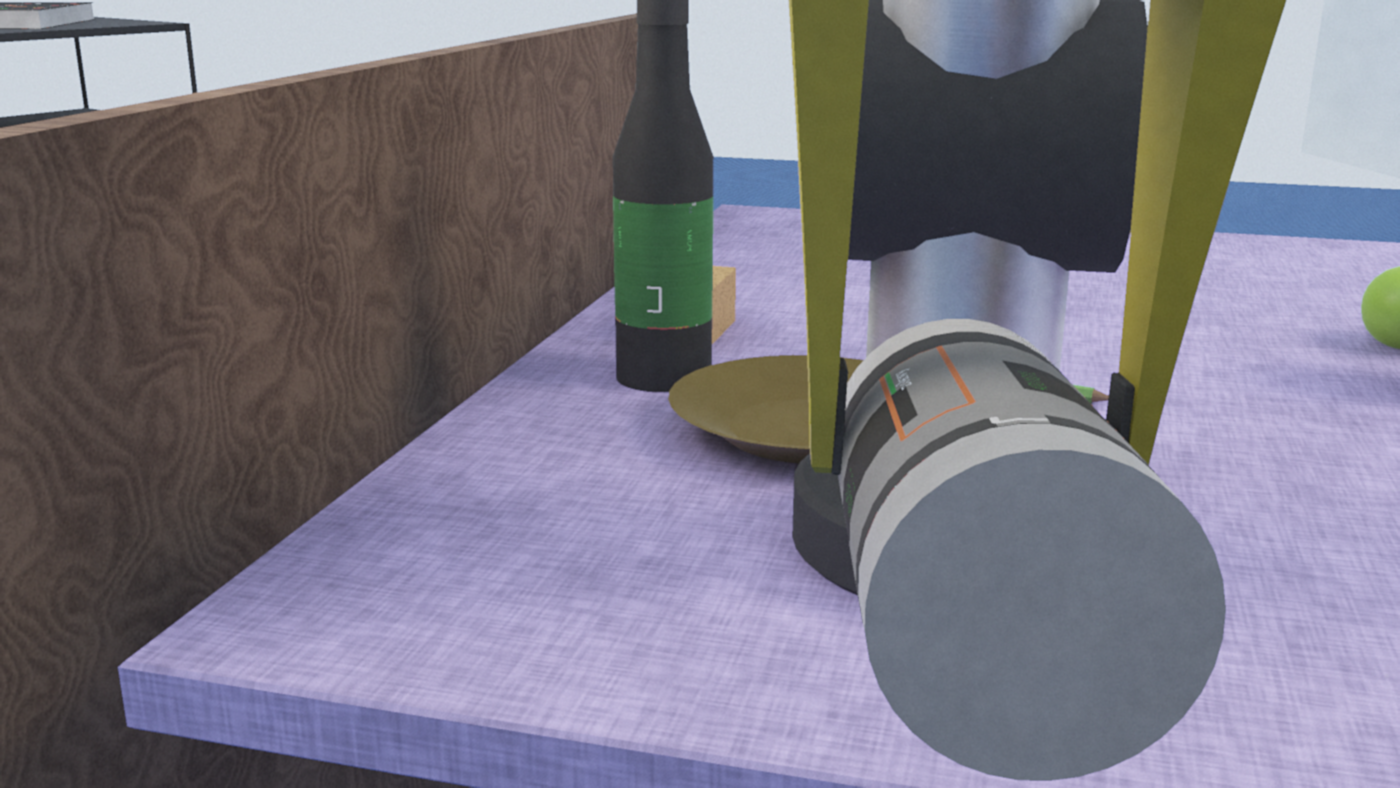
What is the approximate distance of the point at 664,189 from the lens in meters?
0.769

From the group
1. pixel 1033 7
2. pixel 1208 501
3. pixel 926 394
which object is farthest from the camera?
pixel 1208 501

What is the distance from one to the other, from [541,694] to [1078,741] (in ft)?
0.998

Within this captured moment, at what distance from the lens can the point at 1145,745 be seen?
0.214 meters

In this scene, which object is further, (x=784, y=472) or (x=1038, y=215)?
(x=784, y=472)

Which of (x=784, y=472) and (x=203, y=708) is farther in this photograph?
(x=784, y=472)

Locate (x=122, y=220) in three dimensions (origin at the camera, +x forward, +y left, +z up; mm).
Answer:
(570, 246, 74)

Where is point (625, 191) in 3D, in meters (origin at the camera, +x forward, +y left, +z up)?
(0.778, 0.043, 0.118)

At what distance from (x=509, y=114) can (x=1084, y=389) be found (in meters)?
0.448

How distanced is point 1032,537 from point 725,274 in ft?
2.380

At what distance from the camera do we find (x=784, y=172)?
17.095ft

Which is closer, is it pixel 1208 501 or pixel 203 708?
pixel 203 708

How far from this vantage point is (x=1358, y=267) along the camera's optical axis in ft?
3.687

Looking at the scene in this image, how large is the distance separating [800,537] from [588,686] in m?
0.135

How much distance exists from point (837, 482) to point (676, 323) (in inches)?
9.24

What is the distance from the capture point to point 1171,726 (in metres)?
0.213

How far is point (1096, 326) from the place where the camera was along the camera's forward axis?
951mm

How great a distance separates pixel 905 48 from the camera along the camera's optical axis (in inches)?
19.87

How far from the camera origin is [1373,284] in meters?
0.896

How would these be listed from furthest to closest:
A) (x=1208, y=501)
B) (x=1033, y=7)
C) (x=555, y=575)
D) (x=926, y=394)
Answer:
(x=1208, y=501) → (x=555, y=575) → (x=1033, y=7) → (x=926, y=394)

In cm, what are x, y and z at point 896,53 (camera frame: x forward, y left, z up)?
(50.5, -7.4, 12.9)

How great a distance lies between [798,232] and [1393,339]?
0.525 m

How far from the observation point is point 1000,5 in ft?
1.582
